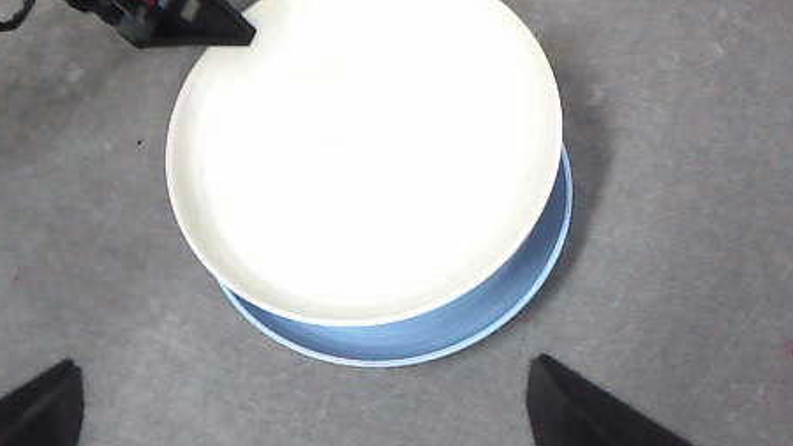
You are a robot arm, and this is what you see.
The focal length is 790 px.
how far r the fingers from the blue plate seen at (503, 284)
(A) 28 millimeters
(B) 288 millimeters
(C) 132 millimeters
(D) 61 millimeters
(B) 288 millimeters
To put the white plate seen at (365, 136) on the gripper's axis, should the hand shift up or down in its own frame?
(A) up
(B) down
(B) down
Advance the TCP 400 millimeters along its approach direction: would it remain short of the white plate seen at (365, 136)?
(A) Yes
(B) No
(B) No
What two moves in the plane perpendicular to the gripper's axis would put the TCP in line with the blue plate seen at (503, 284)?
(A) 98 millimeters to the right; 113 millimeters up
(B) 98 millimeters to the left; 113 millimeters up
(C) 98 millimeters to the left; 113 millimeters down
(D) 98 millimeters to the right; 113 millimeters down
(D) 98 millimeters to the right; 113 millimeters down
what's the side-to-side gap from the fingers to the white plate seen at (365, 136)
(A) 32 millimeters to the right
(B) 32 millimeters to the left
(A) 32 millimeters to the right
